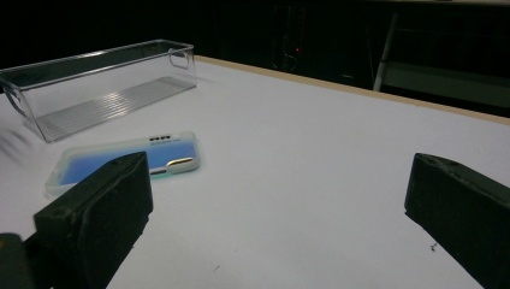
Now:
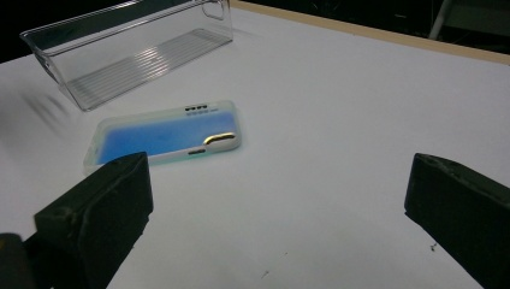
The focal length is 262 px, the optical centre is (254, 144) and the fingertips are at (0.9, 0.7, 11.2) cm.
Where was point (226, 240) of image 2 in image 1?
[182, 242]
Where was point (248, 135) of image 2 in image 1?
[207, 159]
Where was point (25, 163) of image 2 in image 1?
out of view
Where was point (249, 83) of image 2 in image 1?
[209, 119]
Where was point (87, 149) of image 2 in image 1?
[49, 174]
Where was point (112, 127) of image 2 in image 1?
[76, 155]
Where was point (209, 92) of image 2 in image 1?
[172, 126]
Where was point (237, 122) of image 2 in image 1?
[197, 149]
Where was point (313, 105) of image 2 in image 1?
[265, 135]
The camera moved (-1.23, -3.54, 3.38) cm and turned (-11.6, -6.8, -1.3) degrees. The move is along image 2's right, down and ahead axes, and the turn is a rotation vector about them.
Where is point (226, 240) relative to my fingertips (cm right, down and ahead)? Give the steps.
Same point in image 1: (182, 242)
Lens distortion: small
Corrected for the turn = (182, 242) rotated by (11.6, 6.8, 1.3) degrees = (216, 182)
Shift in y = 182 - 240 = -58 px
Pixels from centre = 182 - 144 = 38 px
Depth = (focal length * move down - pixels from centre * move ahead) / shift = (262 * (-3.54) - 38 * 3.38) / (-58) = (-927.48 - 128.44) / (-58) = -1055.92 / (-58) = 18.2 cm
Right of the camera = (x - centre x) * depth / focal length = (226 - 254) * 18.2 / 262 = -1.9 cm
Down from the camera = (y - centre y) * depth / focal length = (240 - 144) * 18.2 / 262 = 6.7 cm
Offset = (right, down, depth) - fingertips = (-1.9, 6.7, 18.2) - (0.9, 0.7, 11.2) = (-2.8, 6.0, 7.0) cm
Is that point where the fingertips would close? no
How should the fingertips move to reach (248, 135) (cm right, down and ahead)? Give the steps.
Same point in image 1: (207, 159)
Lens distortion: small
Corrected for the turn = (207, 159) rotated by (11.6, 6.8, 1.3) degrees = (239, 105)
Shift in y = 105 - 135 = -30 px
Pixels from centre = 105 - 144 = -39 px
Depth = (focal length * move down - pixels from centre * move ahead) / shift = (262 * (-3.54) - (-39) * 3.38) / (-30) = (-927.48 - (-131.82)) / (-30) = -795.66 / (-30) = 26.5 cm
Right of the camera = (x - centre x) * depth / focal length = (248 - 254) * 26.5 / 262 = -0.6 cm
Down from the camera = (y - centre y) * depth / focal length = (135 - 144) * 26.5 / 262 = -0.9 cm
Offset = (right, down, depth) - fingertips = (-0.6, -0.9, 26.5) - (0.9, 0.7, 11.2) = (-1.5, -1.6, 15.3) cm
Is that point where the fingertips would close? no
